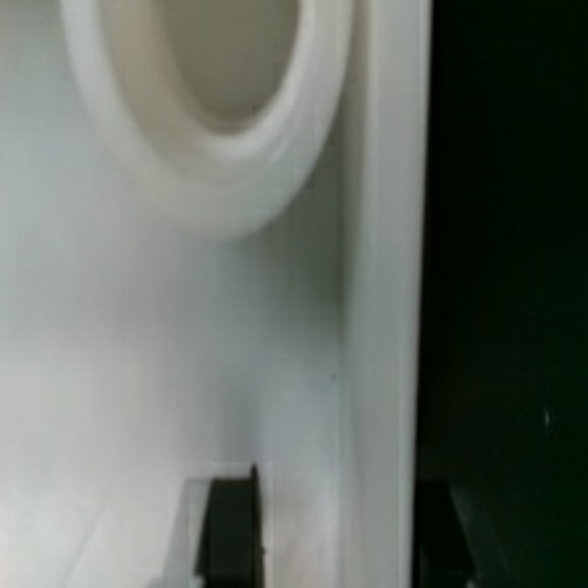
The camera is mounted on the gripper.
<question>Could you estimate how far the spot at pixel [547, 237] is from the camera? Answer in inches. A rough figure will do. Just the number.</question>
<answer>3</answer>
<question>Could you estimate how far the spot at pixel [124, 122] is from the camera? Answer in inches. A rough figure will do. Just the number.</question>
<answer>2</answer>
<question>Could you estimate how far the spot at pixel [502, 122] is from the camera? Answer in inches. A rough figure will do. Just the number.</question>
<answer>3</answer>
